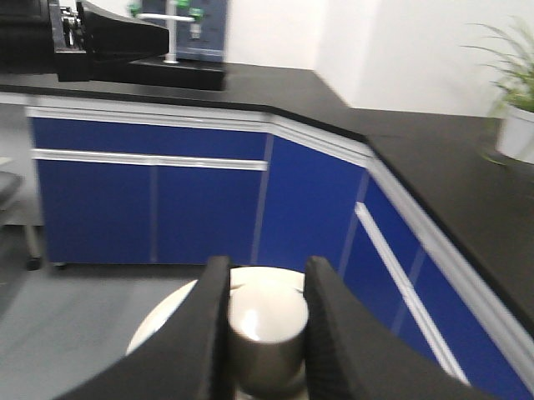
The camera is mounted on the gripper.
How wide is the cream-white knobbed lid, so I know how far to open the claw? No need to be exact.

2 cm

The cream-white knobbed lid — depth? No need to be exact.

10 cm

